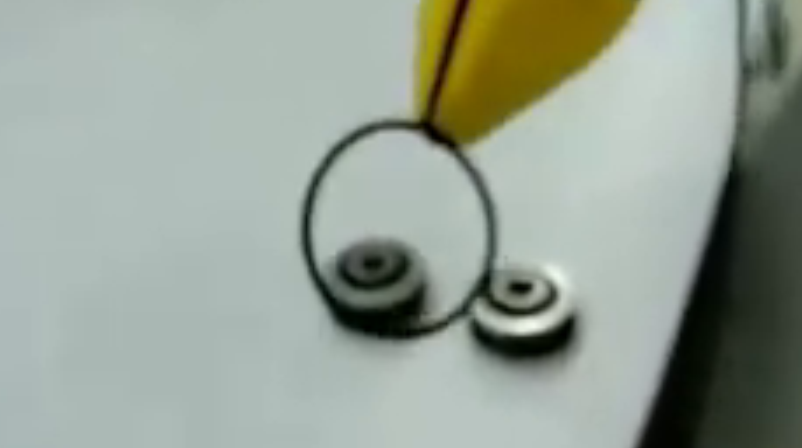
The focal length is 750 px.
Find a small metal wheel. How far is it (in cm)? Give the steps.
Position in the image: (527, 316)
Endpoints: (474, 309), (572, 309)
Size in the image = 572 - 474 = 98 px
Physical size: about 3.8 cm
Distance = focal length * physical size / size in the image = 750 * 3.8 / 98 = 29.1 cm
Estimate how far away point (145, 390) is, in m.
0.28
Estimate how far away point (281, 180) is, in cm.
40.6
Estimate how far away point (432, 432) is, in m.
0.25
